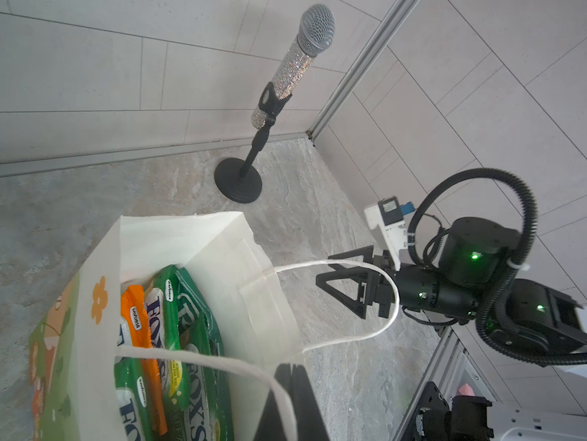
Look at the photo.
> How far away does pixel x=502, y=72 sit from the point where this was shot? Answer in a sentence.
From the viewpoint of this photo, pixel x=502, y=72 is 54.2 centimeters away.
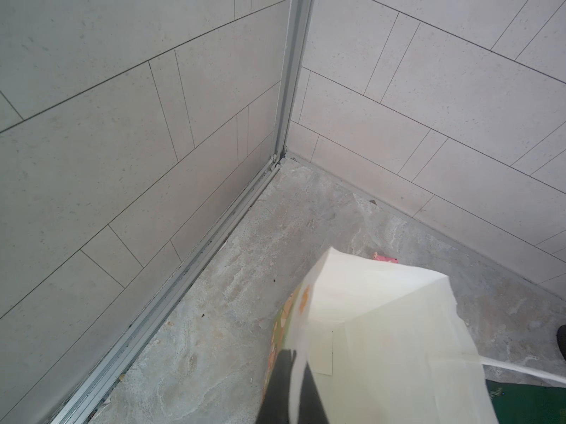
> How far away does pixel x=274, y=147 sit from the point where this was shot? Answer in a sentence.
From the viewpoint of this photo, pixel x=274, y=147 is 63.2 centimeters away.
